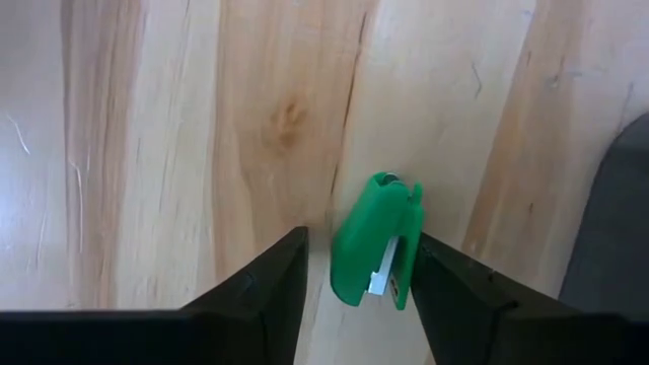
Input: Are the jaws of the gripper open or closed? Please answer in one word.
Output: Open
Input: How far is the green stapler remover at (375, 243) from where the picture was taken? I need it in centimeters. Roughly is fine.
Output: 10 centimeters
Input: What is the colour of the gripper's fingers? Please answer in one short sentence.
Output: The gripper's fingers are black.
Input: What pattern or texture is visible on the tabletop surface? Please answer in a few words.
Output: Wood grain in parallel planks
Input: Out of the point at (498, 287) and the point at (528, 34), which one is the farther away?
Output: the point at (528, 34)
